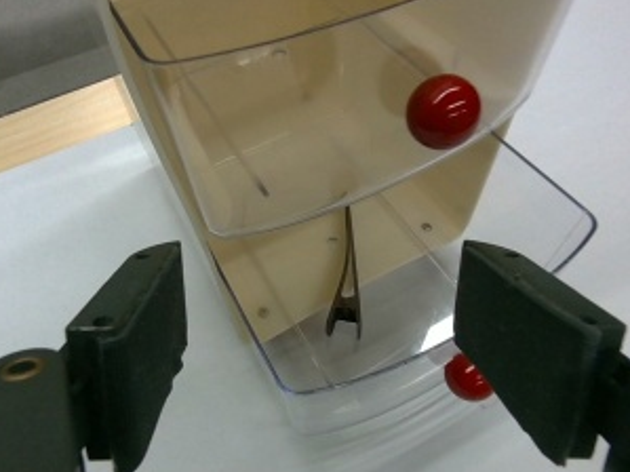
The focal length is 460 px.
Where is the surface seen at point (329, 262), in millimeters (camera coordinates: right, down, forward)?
(7, 13, 231)

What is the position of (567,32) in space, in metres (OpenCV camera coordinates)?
(0.198, -0.160, 0.373)

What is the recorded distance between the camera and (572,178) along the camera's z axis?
0.285 m

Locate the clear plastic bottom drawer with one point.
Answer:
(510, 213)

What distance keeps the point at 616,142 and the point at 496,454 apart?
21.6 cm

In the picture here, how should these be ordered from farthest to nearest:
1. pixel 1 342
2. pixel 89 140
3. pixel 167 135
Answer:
pixel 89 140
pixel 1 342
pixel 167 135

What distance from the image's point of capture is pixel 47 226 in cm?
27.1

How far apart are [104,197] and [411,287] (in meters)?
0.197

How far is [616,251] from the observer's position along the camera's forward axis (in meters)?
0.254

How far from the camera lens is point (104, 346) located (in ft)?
0.202

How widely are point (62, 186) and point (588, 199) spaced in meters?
0.325

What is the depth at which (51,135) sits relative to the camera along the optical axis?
1.134 feet

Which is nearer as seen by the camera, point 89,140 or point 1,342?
point 1,342

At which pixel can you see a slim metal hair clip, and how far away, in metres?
(346, 289), 0.221 metres

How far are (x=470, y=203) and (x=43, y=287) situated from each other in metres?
0.232

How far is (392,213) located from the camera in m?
0.247

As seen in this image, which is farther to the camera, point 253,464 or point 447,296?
point 447,296

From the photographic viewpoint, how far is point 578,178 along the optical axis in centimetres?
28.5

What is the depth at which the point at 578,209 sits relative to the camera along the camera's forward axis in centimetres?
16.6
